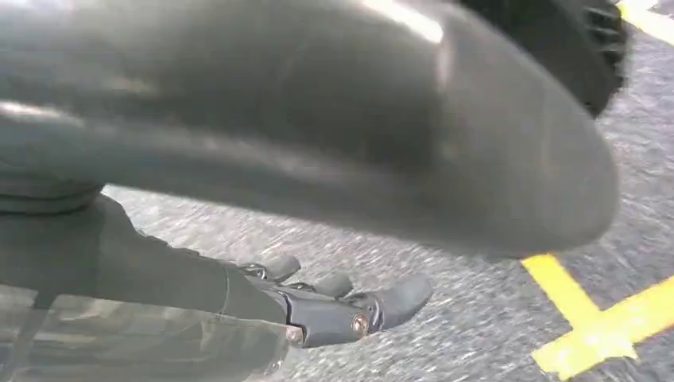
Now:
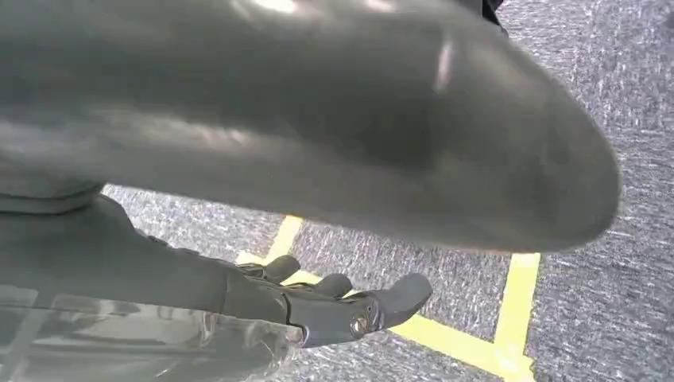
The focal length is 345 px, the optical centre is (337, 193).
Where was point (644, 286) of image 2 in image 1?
out of view
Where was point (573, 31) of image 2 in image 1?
out of view
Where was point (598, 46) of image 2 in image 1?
out of view
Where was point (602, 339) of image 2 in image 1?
out of view
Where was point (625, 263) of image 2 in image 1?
out of view
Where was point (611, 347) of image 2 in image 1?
out of view
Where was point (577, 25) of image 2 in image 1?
out of view
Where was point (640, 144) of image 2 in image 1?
out of view
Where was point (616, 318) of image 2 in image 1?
out of view
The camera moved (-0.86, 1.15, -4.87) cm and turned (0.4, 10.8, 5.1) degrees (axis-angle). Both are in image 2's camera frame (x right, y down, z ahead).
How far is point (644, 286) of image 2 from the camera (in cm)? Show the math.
Match in image 1: out of view, so can't triangulate
Depth ≈ 21.3 cm
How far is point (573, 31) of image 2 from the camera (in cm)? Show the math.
Match in image 1: out of view, so can't triangulate
Depth ≈ 29.2 cm
